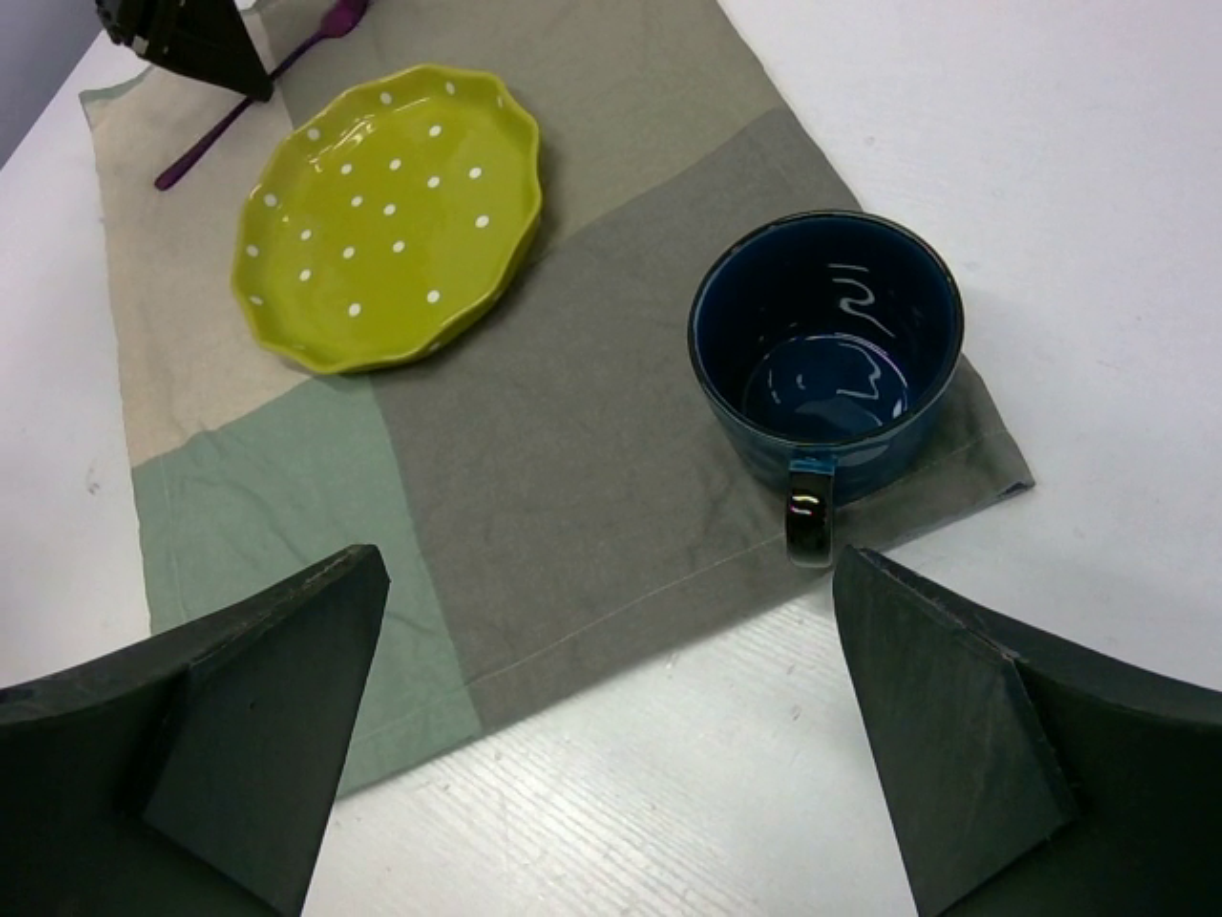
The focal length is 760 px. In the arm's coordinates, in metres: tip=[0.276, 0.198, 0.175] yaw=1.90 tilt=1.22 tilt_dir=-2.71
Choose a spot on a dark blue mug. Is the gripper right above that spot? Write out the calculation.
Dark blue mug: at (825, 325)
Going straight down, the gripper lands at: (732, 648)
Error right in the picture ≈ 0.050 m
Error up in the picture ≈ 0.131 m
Picture right, in the arm's axes = (cos(yaw), sin(yaw)) = (cos(1.90), sin(1.90)) = (-0.323, 0.946)
Picture up, in the arm's axes = (-sin(yaw), cos(yaw)) = (-0.946, -0.323)
Move = error right × picture right + error up × picture up = 0.050 × (-0.323, 0.946) + 0.131 × (-0.946, -0.323) = (-0.140, 0.005) m
Target = tip + move = (0.276, 0.198) + (-0.140, 0.005) = (0.136, 0.203) m
Distance to move = √((-0.140)² + 0.005²) = 0.140 m
Lined up (within 0.02 m)? 0.140 ≥ 0.02, so no
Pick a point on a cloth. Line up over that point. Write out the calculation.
Cloth: at (566, 516)
Going straight down, the gripper lands at: (732, 648)
Error right in the picture ≈ -0.071 m
Error up in the picture ≈ 0.060 m
Picture right, in the arm's axes = (cos(yaw), sin(yaw)) = (cos(1.90), sin(1.90)) = (-0.323, 0.946)
Picture up, in the arm's axes = (-sin(yaw), cos(yaw)) = (-0.946, -0.323)
Move = error right × picture right + error up × picture up = -0.071 × (-0.323, 0.946) + 0.060 × (-0.946, -0.323) = (-0.034, -0.087) m
Target = tip + move = (0.276, 0.198) + (-0.034, -0.087) = (0.242, 0.111) m
Distance to move = √((-0.034)² + (-0.087)²) = 0.093 m
Already lined up (within 0.02 m)? 0.093 ≥ 0.02, so no
